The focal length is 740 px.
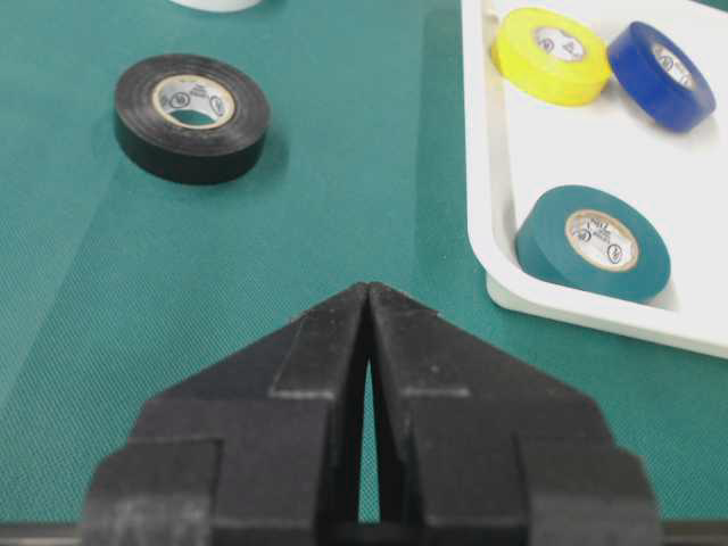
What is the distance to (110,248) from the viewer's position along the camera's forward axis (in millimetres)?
270

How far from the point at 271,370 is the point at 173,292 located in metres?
0.18

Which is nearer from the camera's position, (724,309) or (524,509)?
(524,509)

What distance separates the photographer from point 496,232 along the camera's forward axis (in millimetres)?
301

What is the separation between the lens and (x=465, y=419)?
0.08 metres

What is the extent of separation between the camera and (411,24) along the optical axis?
40.5 cm

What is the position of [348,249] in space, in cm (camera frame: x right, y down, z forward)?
(-0.4, -1.4, 29.7)

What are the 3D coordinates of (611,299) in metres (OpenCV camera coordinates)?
(0.093, 0.006, 0.272)

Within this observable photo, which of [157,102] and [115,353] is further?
[157,102]

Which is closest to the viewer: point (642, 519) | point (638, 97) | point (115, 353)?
point (642, 519)

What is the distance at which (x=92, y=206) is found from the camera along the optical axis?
0.918ft

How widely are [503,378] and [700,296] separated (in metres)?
0.27

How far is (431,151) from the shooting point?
34.5cm

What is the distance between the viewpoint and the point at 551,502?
0.224 feet

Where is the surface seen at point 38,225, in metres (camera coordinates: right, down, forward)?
(-0.117, -0.021, 0.269)

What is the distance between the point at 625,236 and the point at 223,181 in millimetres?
169

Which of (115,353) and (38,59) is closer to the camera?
(115,353)

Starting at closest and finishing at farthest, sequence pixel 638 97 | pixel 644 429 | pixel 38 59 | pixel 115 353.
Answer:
pixel 115 353 → pixel 644 429 → pixel 38 59 → pixel 638 97

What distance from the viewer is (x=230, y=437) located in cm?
7.7

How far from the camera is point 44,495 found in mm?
214

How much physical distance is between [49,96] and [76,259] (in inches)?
3.45

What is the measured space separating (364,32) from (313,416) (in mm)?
344

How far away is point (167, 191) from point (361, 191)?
0.08m
